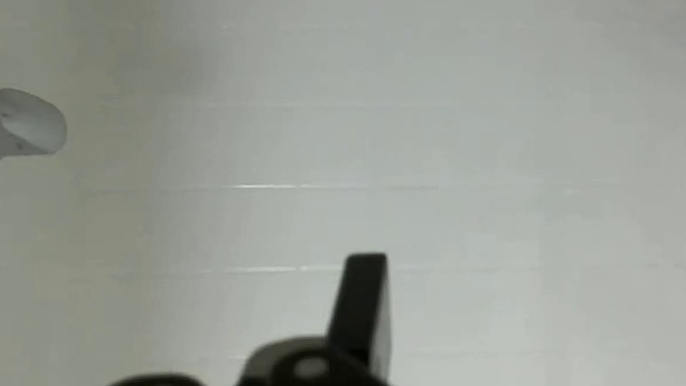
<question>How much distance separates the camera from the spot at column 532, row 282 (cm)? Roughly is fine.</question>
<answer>The camera is 108 centimeters from the spot at column 532, row 282.</answer>
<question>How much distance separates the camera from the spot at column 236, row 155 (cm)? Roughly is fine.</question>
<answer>116 centimeters from the camera.</answer>
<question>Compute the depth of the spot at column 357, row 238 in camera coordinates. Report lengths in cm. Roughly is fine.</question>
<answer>Around 112 centimeters.</answer>
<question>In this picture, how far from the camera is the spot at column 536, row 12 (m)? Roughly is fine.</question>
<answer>Roughly 1.09 meters.</answer>
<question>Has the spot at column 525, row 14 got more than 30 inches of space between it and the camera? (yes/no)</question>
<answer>yes</answer>
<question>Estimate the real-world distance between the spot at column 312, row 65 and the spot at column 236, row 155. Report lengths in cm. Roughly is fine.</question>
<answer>Roughly 15 centimeters.</answer>
